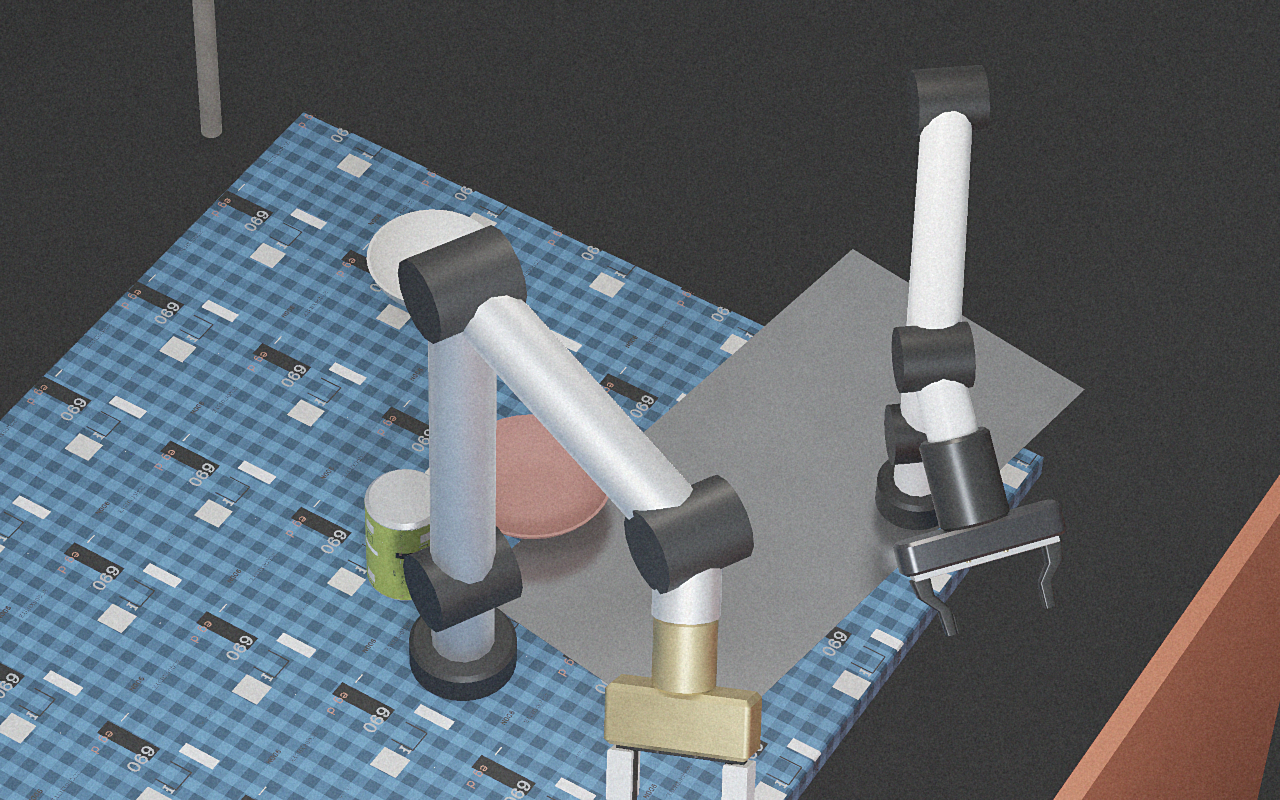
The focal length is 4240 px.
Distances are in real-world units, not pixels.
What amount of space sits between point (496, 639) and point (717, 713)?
1.282 ft

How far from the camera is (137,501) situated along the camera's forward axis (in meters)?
4.035

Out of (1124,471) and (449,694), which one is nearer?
(449,694)

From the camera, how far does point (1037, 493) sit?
528.7 centimetres

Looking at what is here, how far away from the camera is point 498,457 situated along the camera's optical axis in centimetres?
407.1

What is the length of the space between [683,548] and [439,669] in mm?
436

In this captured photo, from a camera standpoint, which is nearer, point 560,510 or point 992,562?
point 560,510

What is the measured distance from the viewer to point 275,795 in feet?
12.496

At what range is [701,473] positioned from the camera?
407.8 cm

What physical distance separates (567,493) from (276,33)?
1.899 metres

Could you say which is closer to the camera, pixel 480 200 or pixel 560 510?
pixel 560 510

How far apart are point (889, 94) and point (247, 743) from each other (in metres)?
2.160

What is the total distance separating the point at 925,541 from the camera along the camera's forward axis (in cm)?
364.5

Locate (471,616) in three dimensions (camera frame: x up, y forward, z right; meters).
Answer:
(-0.195, 3.812, -0.151)

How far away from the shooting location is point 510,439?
407.7 centimetres

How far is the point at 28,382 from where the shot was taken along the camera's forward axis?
17.597 ft

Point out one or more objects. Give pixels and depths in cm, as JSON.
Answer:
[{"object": "can", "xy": [395, 528], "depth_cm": 388.3}]

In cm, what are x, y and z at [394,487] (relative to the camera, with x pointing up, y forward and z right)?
(-8.1, 391.1, -22.6)
